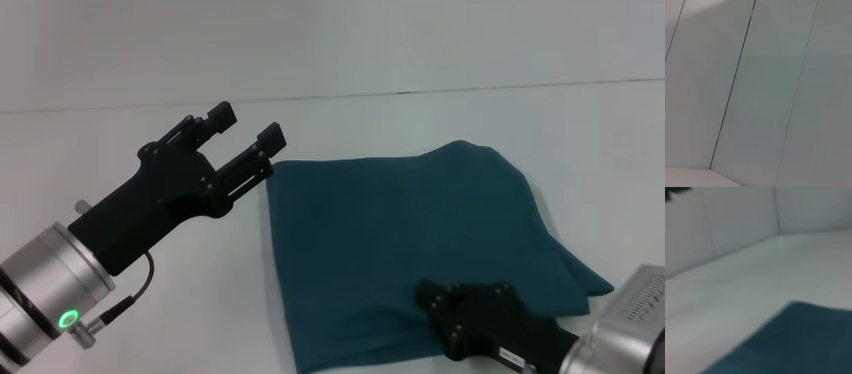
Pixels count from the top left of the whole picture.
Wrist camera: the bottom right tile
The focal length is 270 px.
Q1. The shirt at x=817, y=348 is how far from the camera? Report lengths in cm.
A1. 30.3 centimetres

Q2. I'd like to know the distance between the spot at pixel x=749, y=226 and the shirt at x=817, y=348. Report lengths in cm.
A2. 89.2 centimetres

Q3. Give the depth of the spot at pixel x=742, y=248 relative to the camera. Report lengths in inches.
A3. 44.2 inches

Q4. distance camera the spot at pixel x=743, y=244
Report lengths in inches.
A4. 44.3 inches

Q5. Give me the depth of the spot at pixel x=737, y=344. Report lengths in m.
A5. 0.347 metres

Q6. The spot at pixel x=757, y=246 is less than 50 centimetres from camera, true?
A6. no

